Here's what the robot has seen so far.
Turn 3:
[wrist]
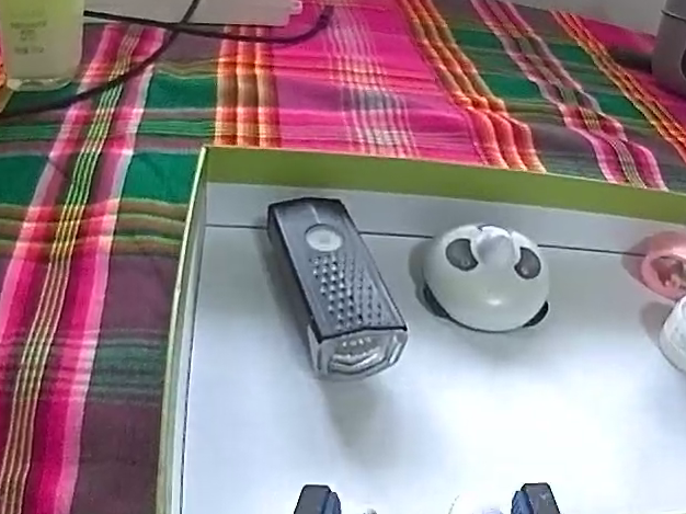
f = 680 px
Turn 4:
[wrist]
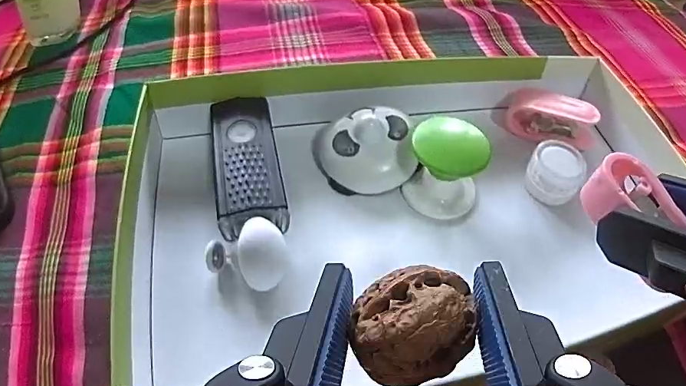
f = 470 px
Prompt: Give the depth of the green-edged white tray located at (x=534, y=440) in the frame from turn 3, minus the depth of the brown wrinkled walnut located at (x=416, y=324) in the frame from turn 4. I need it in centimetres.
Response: 10.8 cm.

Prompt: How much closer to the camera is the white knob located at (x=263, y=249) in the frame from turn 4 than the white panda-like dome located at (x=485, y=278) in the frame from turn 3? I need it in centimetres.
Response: 7.1 cm.

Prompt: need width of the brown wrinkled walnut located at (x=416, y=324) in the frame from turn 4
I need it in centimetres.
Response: 3.0 cm.

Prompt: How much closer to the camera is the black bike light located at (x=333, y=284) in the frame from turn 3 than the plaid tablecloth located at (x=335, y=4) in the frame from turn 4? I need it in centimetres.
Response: 11.9 cm.

